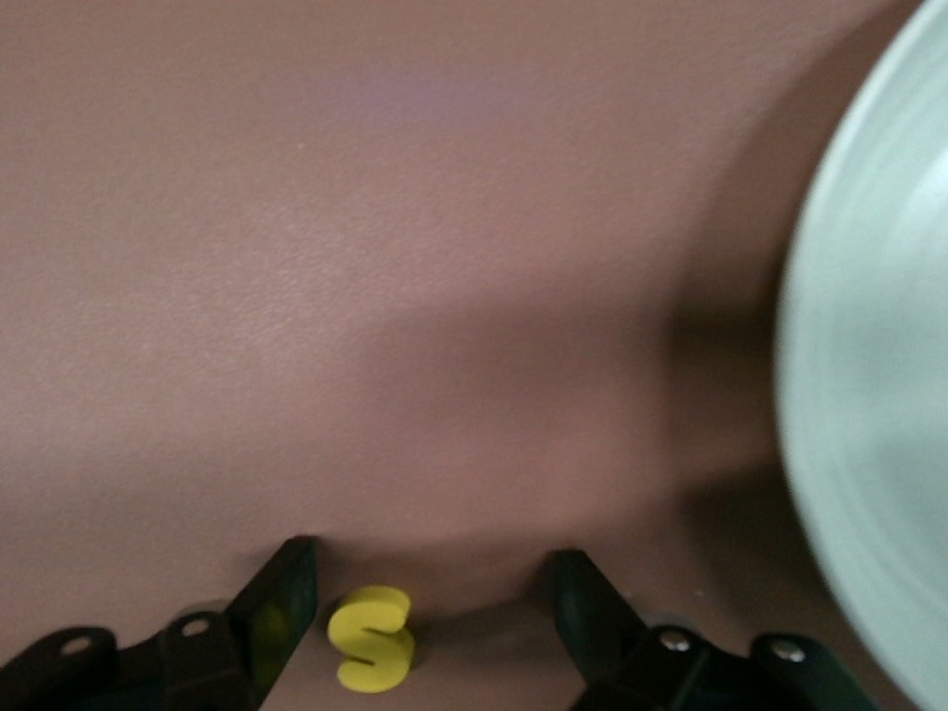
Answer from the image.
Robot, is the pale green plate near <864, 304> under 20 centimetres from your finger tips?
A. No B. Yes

B

